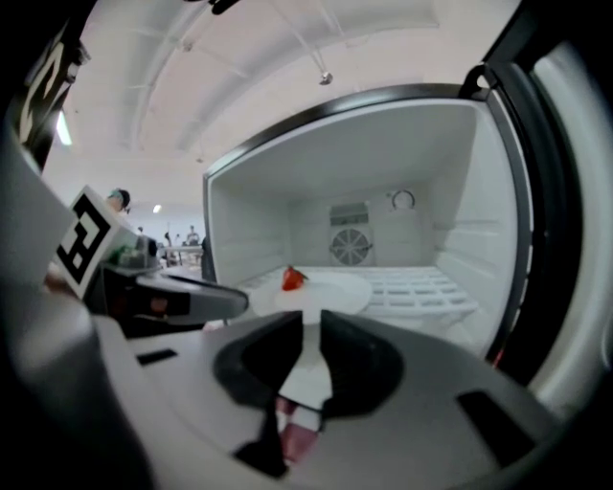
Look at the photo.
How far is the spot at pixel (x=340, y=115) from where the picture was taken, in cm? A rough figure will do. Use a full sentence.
Along the camera's viewing axis, the spot at pixel (x=340, y=115) is 11 cm out.
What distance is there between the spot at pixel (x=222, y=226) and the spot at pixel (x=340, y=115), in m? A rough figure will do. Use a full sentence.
The spot at pixel (x=222, y=226) and the spot at pixel (x=340, y=115) sit about 0.24 m from each other.
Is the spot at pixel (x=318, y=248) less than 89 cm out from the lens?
Yep.
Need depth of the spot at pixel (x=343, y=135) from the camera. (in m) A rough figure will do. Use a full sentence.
The camera sees the spot at pixel (x=343, y=135) at a depth of 0.13 m.
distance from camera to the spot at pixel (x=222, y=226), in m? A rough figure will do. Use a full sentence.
In this image, the depth of the spot at pixel (x=222, y=226) is roughly 0.23 m.
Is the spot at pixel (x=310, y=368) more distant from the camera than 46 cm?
Nope.
